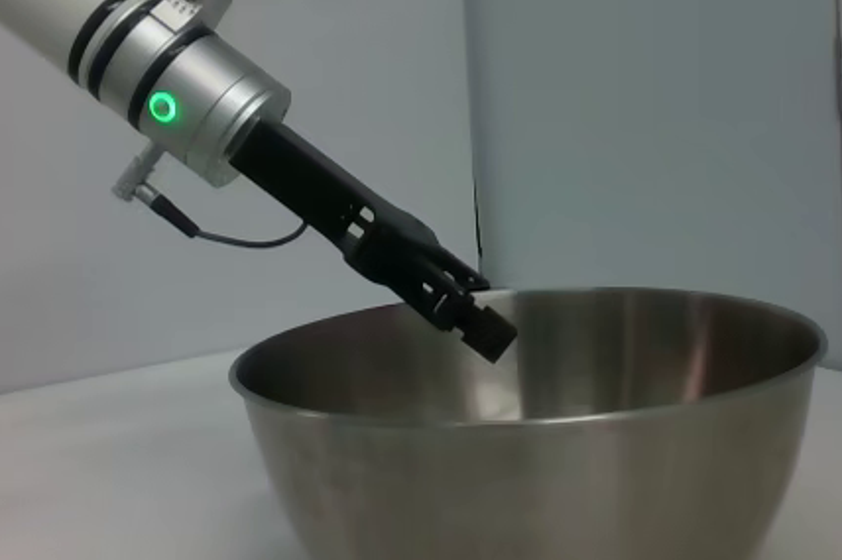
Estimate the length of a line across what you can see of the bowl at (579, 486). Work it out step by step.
Actual size ≈ 17.7 cm
Edge pixels: (269, 473), (796, 456)
Size in the image = sqrt((796 - 269)^2 + (473 - 456)^2) = 527 px
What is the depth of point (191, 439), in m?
0.681
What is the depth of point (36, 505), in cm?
58.2
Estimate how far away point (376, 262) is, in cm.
50.7
